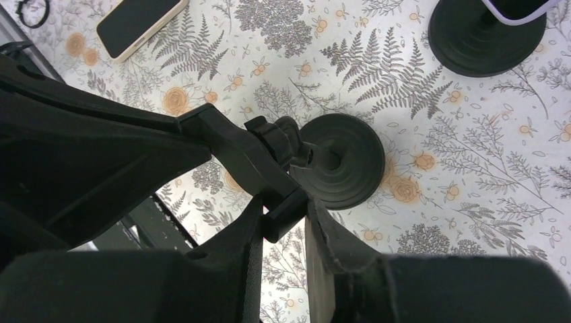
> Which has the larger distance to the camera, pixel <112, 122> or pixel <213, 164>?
Pixel <213, 164>
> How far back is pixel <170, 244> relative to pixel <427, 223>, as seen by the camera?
Roughly 0.076 m
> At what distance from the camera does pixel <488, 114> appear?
Roughly 0.319 m
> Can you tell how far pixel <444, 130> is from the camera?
Roughly 0.329 m
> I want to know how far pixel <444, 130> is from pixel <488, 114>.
Roughly 0.048 m
